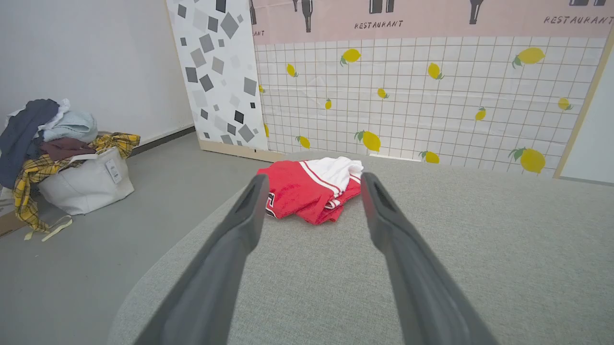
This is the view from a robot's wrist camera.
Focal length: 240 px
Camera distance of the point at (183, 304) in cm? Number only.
5.4

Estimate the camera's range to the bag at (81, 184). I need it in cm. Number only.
103.3

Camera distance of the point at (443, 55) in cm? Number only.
82.1

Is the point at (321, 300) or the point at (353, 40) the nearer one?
point at (321, 300)

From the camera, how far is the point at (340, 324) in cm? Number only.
23.0

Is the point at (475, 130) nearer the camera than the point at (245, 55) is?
yes

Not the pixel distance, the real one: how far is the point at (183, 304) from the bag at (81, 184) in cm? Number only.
139.9

